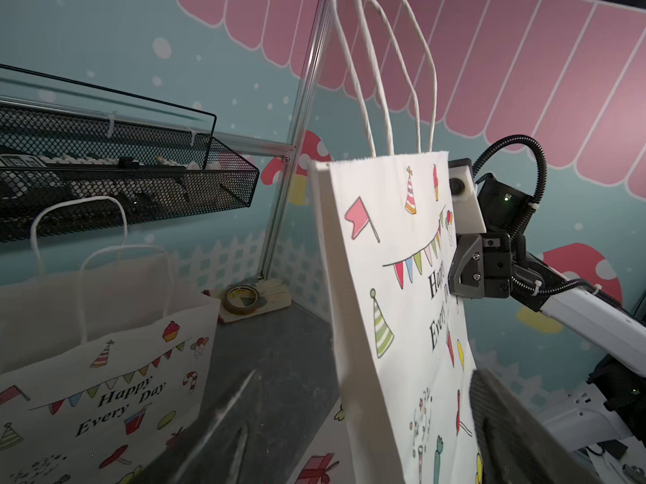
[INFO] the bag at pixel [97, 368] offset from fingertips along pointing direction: 13.0 cm
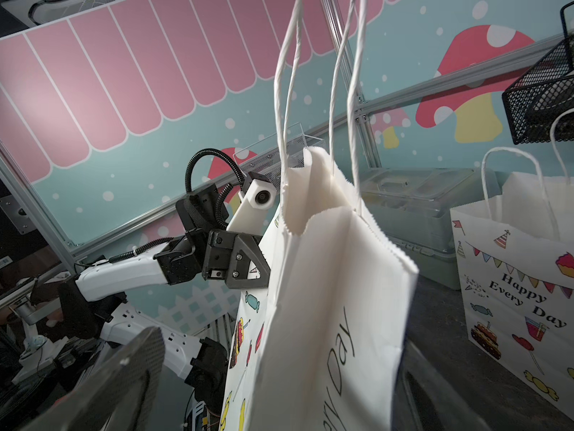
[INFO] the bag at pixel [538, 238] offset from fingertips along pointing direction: 17.4 cm
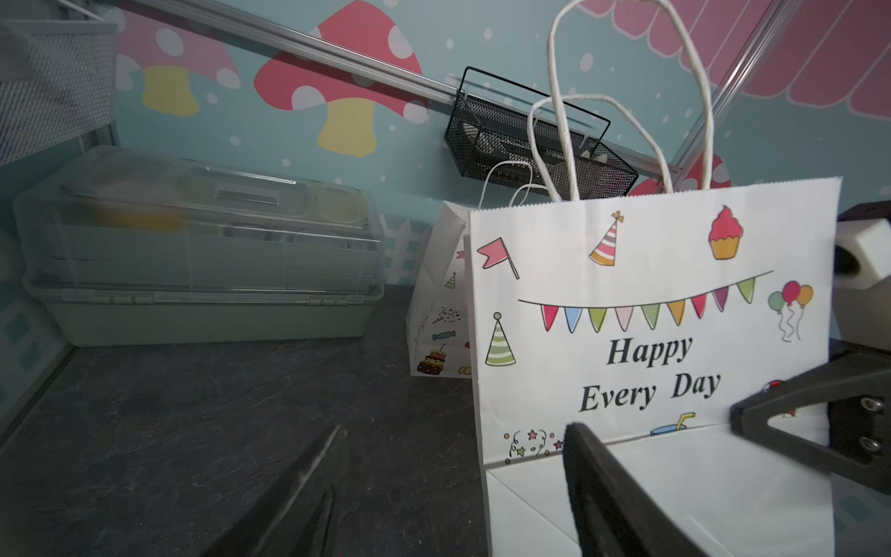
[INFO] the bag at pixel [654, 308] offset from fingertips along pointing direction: 6.8 cm
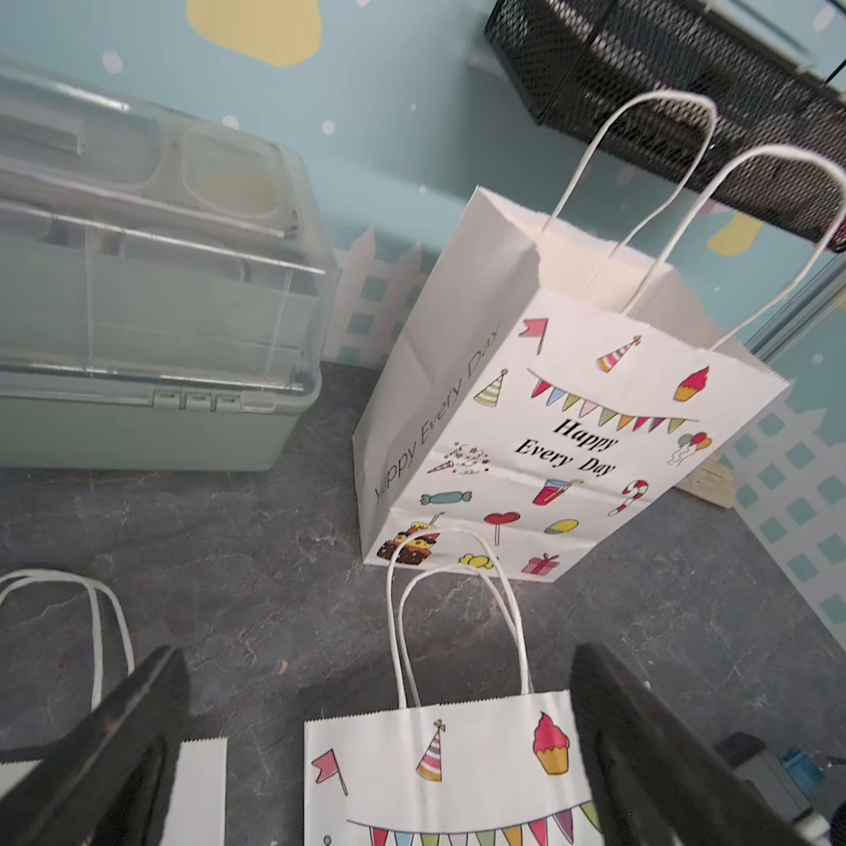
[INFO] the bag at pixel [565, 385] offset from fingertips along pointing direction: 21.2 cm
